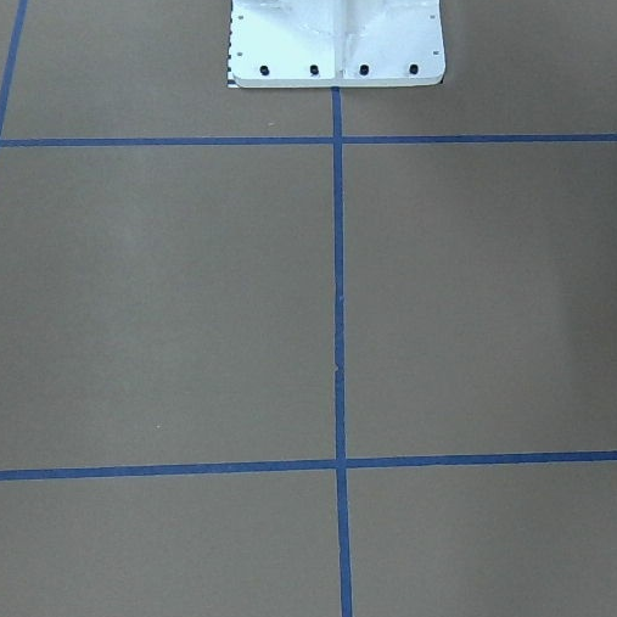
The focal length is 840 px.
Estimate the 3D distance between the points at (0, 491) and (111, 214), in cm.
32.0
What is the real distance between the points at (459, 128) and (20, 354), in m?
0.560
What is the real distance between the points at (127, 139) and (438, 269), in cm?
39.9
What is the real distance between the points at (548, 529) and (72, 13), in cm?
85.9
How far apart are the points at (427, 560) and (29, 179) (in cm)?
61.9
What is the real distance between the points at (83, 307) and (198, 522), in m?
0.268
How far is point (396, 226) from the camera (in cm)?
95.5
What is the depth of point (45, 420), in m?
0.841
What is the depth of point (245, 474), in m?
0.827
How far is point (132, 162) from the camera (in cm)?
97.2
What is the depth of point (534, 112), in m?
1.025
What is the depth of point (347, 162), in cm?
98.6
